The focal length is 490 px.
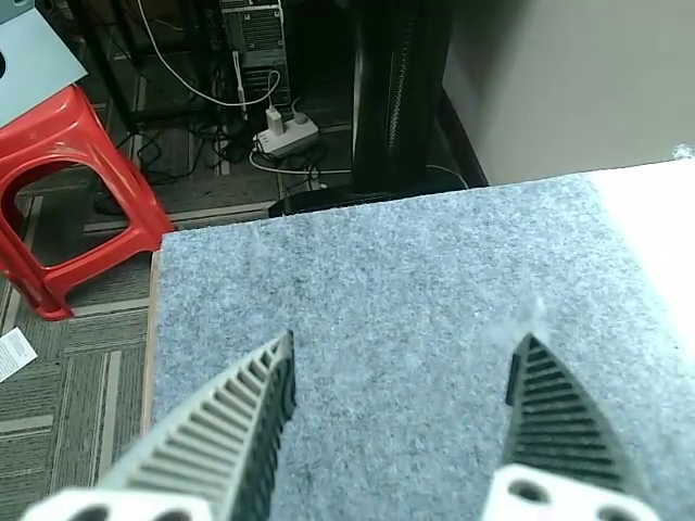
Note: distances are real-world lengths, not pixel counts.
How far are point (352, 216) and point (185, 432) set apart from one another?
0.925 ft

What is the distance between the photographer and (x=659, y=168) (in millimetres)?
391

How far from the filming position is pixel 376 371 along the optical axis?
0.298 metres

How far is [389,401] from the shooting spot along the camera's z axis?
0.288 metres

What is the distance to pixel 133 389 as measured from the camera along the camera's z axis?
1.101 m

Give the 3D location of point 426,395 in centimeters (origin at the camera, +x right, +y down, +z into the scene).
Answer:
(5.2, 8.1, 29.0)

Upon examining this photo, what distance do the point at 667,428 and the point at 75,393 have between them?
1134 millimetres

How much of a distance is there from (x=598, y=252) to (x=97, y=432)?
1.067m

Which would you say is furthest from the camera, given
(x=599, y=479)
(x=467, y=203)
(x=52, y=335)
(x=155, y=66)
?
(x=155, y=66)

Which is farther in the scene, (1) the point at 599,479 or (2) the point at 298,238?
(2) the point at 298,238

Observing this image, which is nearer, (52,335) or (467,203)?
(467,203)

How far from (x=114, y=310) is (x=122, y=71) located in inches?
37.36

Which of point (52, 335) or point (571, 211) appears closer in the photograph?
point (571, 211)

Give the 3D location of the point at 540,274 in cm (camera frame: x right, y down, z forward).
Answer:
(13.9, 1.1, 34.1)

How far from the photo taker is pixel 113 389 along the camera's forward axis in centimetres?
110.0

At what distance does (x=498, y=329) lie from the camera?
0.317m

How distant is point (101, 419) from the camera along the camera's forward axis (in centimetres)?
107.4

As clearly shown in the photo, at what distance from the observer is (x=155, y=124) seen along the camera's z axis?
5.057ft

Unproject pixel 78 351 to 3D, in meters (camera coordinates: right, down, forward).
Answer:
(-0.591, 0.212, 1.132)

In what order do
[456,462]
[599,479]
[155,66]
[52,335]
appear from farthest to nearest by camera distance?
[155,66] → [52,335] → [456,462] → [599,479]

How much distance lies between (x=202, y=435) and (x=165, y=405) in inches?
8.46

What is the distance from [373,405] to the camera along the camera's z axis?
0.286m

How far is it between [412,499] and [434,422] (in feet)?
0.140
